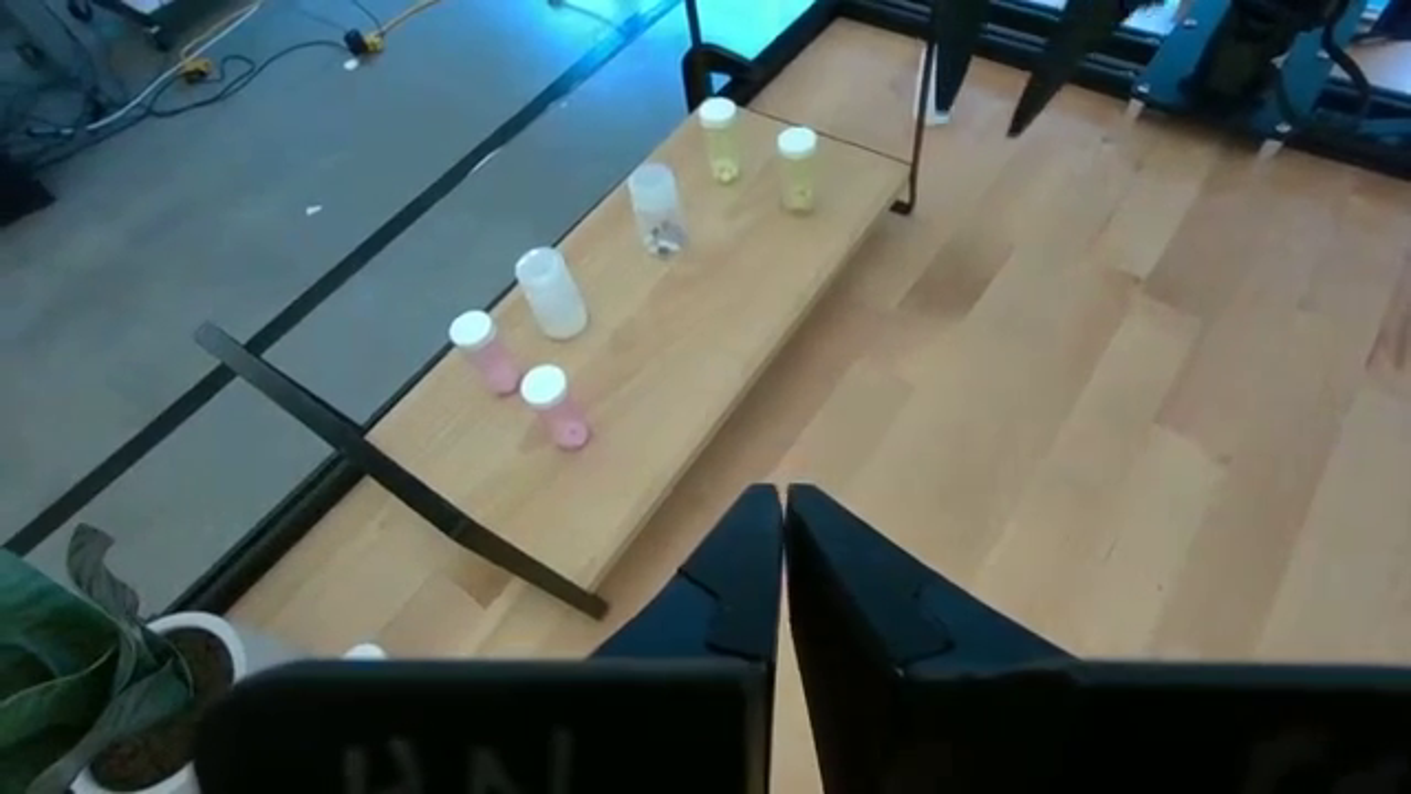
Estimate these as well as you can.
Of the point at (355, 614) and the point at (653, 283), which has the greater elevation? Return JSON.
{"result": "point at (653, 283)"}
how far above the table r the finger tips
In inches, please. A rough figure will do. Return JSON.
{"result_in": 13}
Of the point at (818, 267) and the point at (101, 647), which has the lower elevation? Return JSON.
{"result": "point at (818, 267)"}
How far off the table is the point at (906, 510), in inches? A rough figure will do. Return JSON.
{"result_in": 0}
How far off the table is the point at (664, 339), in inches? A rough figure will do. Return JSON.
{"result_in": 2}
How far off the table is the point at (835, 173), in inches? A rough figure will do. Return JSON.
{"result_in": 2}
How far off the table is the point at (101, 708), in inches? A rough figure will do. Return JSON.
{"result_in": 6}
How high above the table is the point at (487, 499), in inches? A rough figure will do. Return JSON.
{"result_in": 2}
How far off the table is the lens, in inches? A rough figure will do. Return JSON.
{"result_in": 17}
